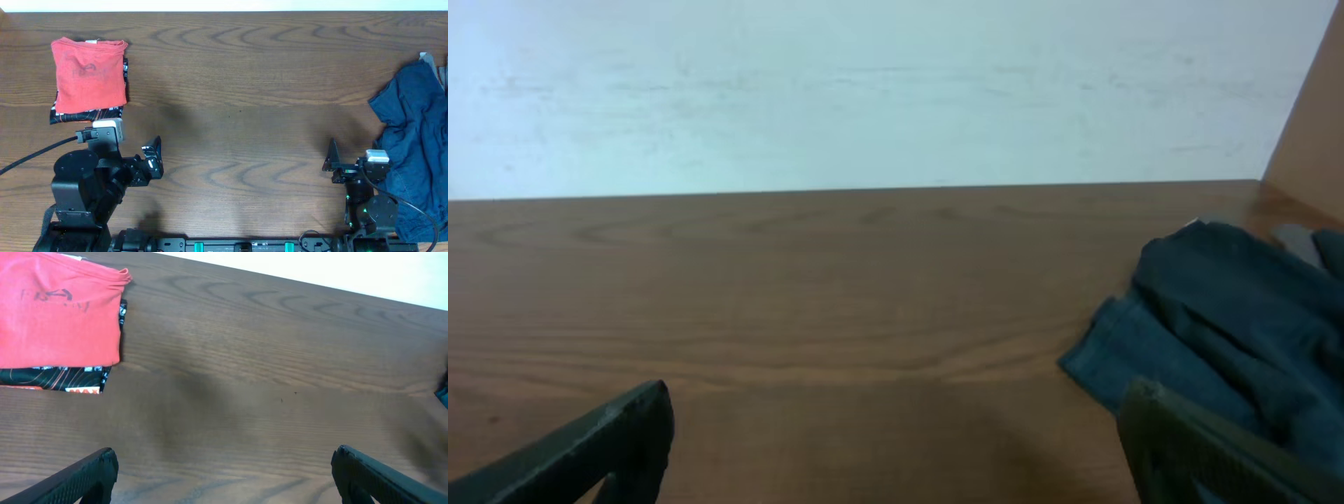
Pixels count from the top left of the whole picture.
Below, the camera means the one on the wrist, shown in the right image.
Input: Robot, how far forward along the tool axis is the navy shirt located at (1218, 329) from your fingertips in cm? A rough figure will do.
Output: 18 cm
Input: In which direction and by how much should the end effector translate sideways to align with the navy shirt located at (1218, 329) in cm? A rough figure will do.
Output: Right 21 cm
